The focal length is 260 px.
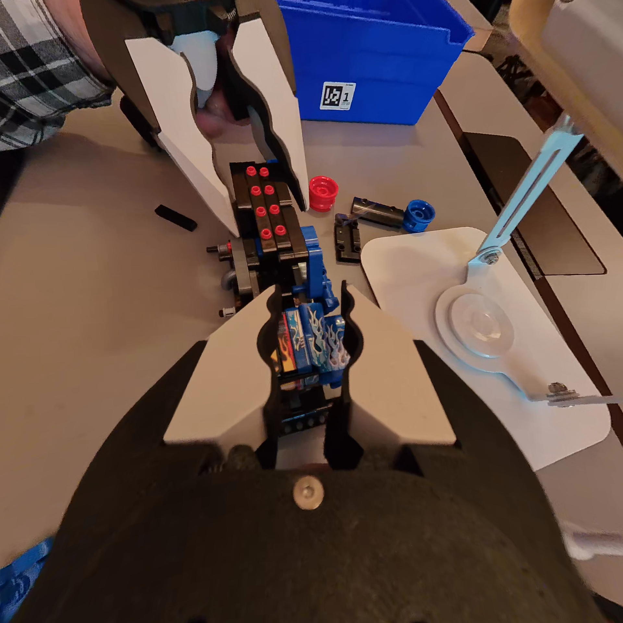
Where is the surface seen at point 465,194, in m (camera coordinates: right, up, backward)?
(0.194, 0.148, -0.331)

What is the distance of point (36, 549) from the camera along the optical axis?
13.5 cm

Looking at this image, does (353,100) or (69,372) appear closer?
(69,372)

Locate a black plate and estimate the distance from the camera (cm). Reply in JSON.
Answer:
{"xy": [347, 242], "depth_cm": 26.1}

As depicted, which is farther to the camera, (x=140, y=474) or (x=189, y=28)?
(x=189, y=28)

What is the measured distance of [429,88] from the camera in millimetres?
334

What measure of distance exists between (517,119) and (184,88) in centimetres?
55.1

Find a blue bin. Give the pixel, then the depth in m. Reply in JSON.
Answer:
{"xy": [371, 60], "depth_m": 0.292}

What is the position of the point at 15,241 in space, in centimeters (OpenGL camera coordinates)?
(-23.9, 5.6, -21.2)

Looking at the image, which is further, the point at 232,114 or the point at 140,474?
the point at 232,114

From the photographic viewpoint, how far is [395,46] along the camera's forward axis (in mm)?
283

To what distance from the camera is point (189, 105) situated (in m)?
0.141

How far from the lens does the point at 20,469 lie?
0.153 metres

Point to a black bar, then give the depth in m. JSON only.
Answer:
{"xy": [175, 217], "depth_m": 0.239}

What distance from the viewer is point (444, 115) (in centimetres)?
40.9

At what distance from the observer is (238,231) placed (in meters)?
0.165

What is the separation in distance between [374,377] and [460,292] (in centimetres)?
21.6

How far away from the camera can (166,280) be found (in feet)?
0.717

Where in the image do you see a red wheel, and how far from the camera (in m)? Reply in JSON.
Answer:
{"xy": [323, 192], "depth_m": 0.273}

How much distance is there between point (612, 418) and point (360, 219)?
0.955ft

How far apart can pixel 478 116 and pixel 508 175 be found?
5.52 inches
